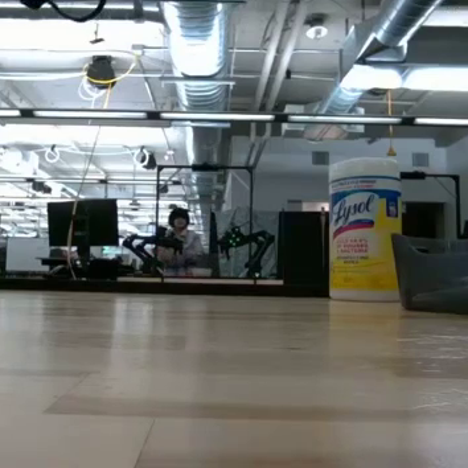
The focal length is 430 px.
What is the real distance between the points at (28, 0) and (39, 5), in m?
0.013
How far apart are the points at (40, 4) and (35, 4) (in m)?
0.007
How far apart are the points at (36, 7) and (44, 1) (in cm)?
1.1
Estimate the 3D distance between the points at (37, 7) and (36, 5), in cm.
0.2
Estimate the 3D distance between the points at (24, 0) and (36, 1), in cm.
1.0
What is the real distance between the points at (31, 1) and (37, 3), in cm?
0.9
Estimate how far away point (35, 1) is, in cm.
37.8
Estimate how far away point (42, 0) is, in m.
0.386
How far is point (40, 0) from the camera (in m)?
0.383
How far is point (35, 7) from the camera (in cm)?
38.1
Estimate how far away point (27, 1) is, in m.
0.375
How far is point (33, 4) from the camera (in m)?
0.378
